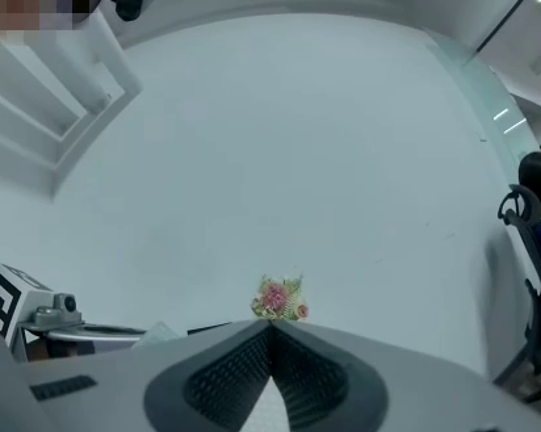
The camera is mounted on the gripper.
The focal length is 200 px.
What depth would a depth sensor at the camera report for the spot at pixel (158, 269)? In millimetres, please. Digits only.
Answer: 582
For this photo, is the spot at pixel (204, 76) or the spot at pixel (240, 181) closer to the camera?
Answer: spot at pixel (240, 181)
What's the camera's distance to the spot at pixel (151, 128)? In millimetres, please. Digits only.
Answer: 701
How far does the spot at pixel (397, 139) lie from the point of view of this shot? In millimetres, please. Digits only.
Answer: 736
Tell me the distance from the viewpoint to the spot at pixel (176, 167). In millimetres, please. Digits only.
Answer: 664
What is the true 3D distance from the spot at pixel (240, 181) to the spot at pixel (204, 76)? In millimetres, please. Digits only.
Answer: 566
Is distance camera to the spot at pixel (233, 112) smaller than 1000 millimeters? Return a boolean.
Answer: True
